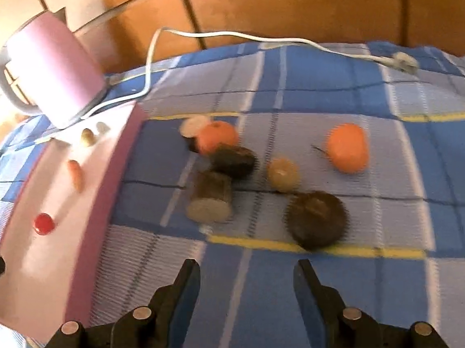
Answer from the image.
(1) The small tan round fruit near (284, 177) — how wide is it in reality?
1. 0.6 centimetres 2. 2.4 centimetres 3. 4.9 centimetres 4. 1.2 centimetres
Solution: 2. 2.4 centimetres
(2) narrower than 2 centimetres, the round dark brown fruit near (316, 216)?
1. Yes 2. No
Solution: 2. No
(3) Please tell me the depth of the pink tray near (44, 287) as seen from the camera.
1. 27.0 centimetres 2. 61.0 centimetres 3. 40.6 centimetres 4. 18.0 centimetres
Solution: 4. 18.0 centimetres
